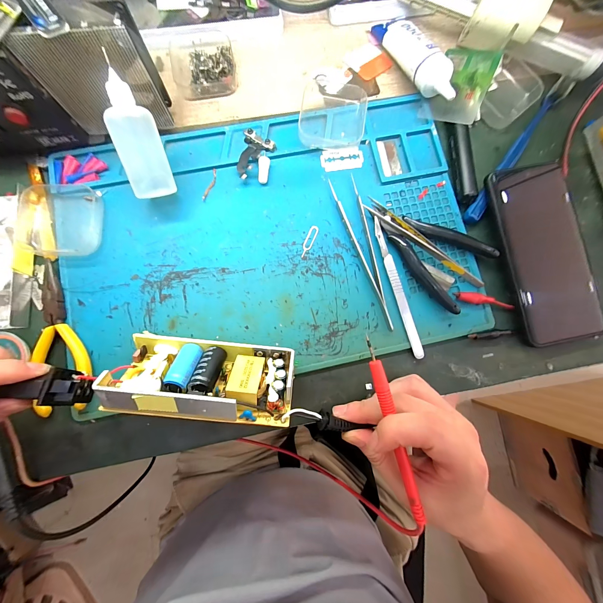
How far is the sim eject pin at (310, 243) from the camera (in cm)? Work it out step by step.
Edges: (316, 225), (301, 258)
Physical span parallel to the image plane ≈ 3.4 cm
Apparent span = √((316 - 301)² + (258 - 225)²) = 36 px
Focal length ≈ 260 px
Distance = focal length × physical span / apparent span = 260 × 3.4 / 36 = 24.6 cm
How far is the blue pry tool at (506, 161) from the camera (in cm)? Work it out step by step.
Edges: (554, 98), (466, 223)
Physical span parallel to the image plane ≈ 15.4 cm
Apparent span = √((554 - 466)² + (223 - 98)²) = 153 px
Distance = focal length × physical span / apparent span = 260 × 15.4 / 153 = 26.2 cm
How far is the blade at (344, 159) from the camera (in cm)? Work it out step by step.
Edges: (320, 162), (363, 157)
Physical span parallel to the image plane ≈ 4.3 cm
Apparent span = √((363 - 320)² + (162 - 157)²) = 43 px
Distance = focal length × physical span / apparent span = 260 × 4.3 / 43 = 26.0 cm
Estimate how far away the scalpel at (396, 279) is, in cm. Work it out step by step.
Edges: (373, 217), (420, 359)
Physical span parallel to the image plane ≈ 13.9 cm
Apparent span = √((420 - 373)² + (359 - 217)²) = 150 px
Distance = focal length × physical span / apparent span = 260 × 13.9 / 150 = 24.1 cm
